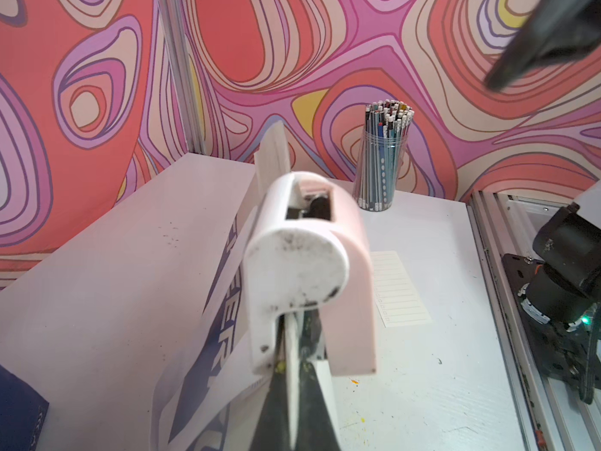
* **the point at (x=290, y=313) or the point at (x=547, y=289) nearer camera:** point at (x=290, y=313)
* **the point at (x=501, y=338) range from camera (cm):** 40.1
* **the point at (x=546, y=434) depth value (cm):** 32.2
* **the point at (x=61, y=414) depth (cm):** 31.0
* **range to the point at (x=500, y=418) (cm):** 32.9
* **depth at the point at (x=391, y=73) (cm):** 58.3
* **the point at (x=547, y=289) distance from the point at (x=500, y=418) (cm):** 17.0
